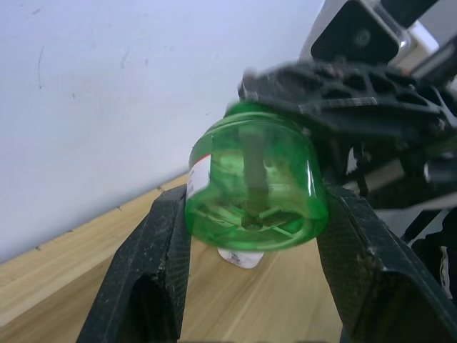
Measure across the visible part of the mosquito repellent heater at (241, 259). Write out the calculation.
Actual size ≈ 4.5 cm
Opposite edges: (222, 257), (259, 261)
Apparent size = √((259 − 222)² + (261 − 257)²) = 37 px
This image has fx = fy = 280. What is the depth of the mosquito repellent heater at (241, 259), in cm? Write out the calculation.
Distance from the camera = focal length × actual size / apparent size = 280 × 4.5 / 37 = 34.1 cm
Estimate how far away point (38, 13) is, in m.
0.212
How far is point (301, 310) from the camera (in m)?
0.303
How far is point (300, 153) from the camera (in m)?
0.080
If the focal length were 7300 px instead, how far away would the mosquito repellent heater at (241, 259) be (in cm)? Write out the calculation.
Distance from the camera = focal length × actual size / apparent size = 7300 × 4.5 / 37 = 887.8 cm
